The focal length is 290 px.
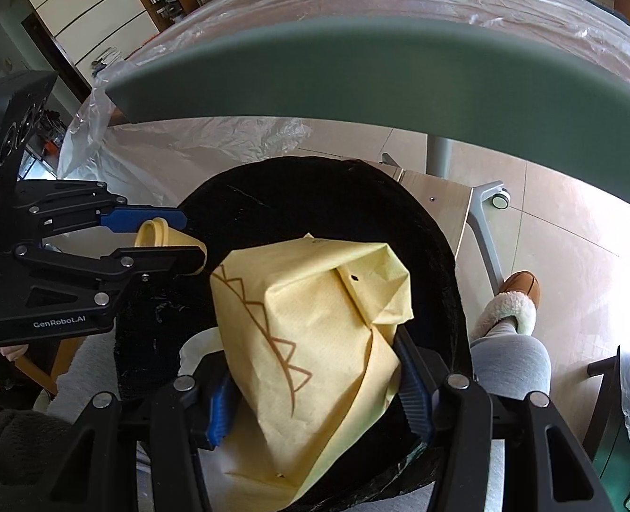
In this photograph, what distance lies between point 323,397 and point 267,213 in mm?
173

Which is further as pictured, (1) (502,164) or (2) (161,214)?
(1) (502,164)

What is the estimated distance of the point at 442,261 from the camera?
13.9cm

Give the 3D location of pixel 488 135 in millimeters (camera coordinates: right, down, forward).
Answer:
(53, -38, 73)

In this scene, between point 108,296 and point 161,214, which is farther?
point 161,214

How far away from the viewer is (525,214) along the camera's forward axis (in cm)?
83.0

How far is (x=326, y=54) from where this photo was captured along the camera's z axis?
0.074m

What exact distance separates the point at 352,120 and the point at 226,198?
0.499 ft

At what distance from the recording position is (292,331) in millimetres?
75

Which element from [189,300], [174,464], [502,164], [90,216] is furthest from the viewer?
[502,164]

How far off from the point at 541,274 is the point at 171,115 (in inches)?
40.28

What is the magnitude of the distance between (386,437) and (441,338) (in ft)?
0.183

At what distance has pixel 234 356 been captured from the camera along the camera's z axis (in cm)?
7.8

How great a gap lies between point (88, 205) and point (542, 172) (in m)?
1.320

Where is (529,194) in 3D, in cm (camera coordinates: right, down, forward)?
(79.6, -23.1, 85.1)

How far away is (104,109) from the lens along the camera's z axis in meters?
0.162

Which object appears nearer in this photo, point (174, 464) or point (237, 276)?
point (174, 464)

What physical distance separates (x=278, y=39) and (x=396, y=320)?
0.333 ft

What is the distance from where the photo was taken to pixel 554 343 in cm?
64.0

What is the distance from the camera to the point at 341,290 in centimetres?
8.8

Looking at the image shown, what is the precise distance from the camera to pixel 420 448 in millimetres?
104

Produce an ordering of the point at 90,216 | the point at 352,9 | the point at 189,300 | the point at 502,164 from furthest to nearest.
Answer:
the point at 502,164 → the point at 189,300 → the point at 90,216 → the point at 352,9

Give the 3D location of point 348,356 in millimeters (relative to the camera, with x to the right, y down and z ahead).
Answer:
(10, 29, 80)
